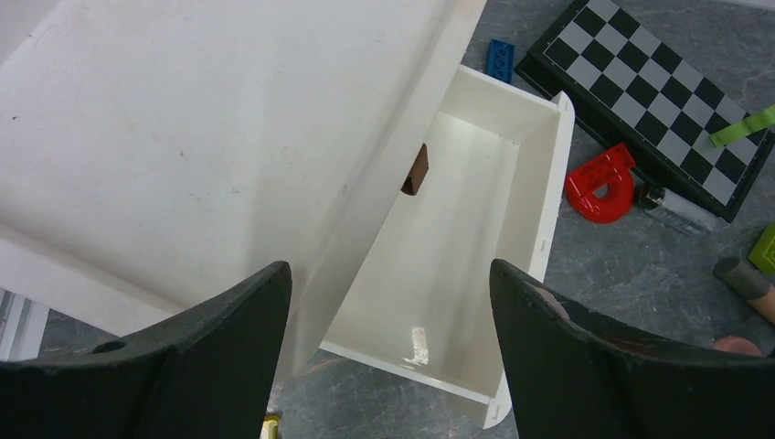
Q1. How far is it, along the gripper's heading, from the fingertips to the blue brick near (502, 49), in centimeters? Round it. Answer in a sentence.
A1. Moving straight along its axis, the tool tip reaches the level of the blue brick near (502, 49) after 41 cm.

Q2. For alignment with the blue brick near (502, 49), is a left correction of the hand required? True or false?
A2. False

